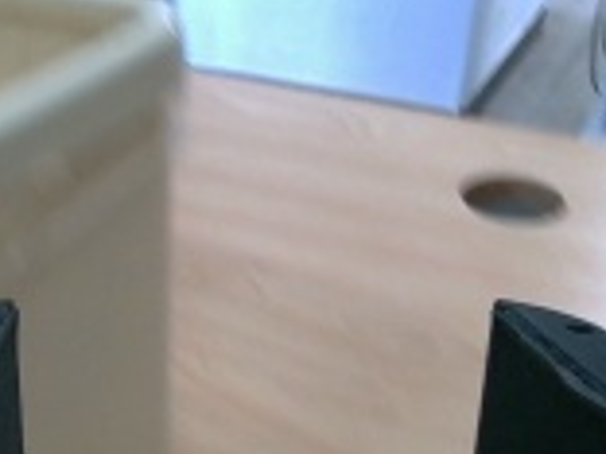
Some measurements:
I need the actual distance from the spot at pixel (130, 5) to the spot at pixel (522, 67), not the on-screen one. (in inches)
87 in
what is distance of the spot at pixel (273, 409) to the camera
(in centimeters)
30 cm
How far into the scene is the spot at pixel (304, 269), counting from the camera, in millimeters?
380 mm
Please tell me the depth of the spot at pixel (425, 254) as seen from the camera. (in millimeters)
396 mm
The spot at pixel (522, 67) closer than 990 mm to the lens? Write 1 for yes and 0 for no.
0
